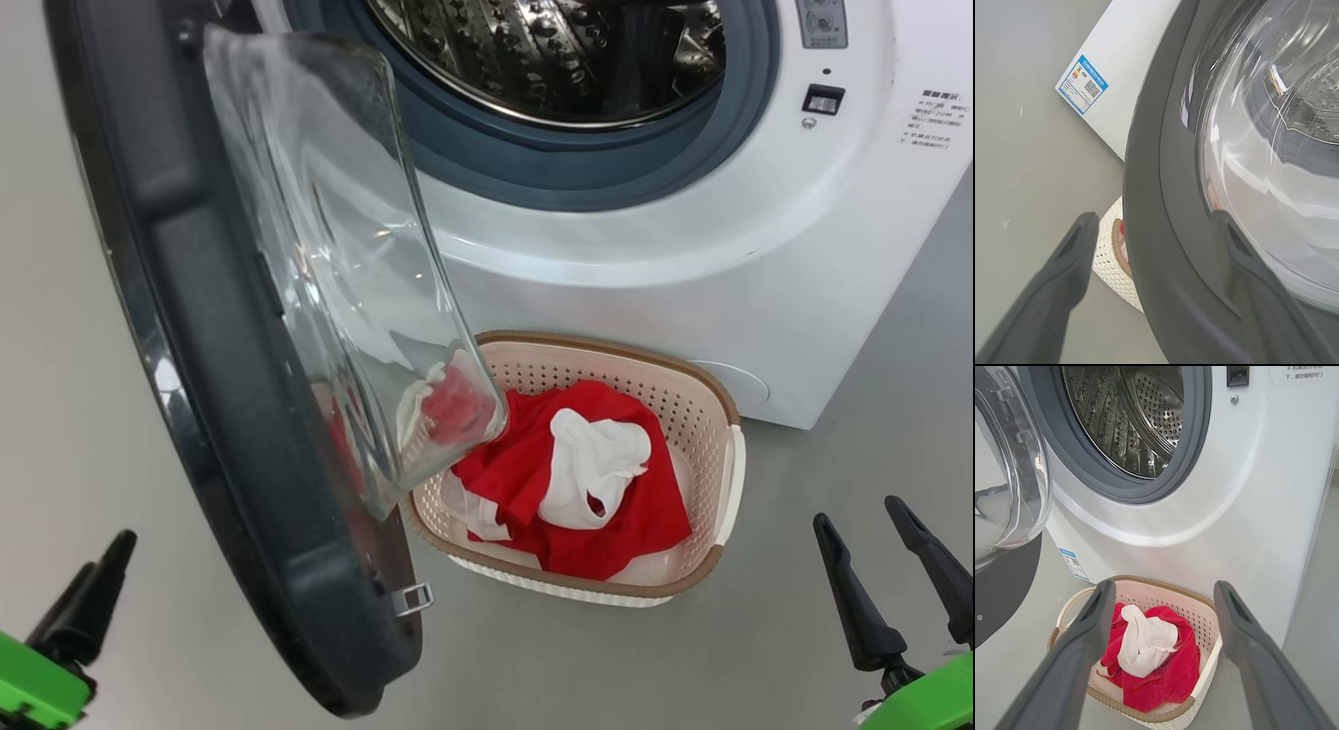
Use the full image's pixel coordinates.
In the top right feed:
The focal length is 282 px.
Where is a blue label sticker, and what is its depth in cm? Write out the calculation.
Pixel: (1082, 84)
Edge pixels: (1069, 74), (1097, 98)
Apparent span = √((1097 - 1069)² + (98 - 74)²) = 37 px
True span ≈ 7.2 cm
Distance from the camera = focal length · true span / apparent span = 282 · 7.2 / 37 = 54.9 cm
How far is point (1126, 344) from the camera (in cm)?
54.6
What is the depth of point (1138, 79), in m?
0.479
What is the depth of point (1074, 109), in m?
0.600
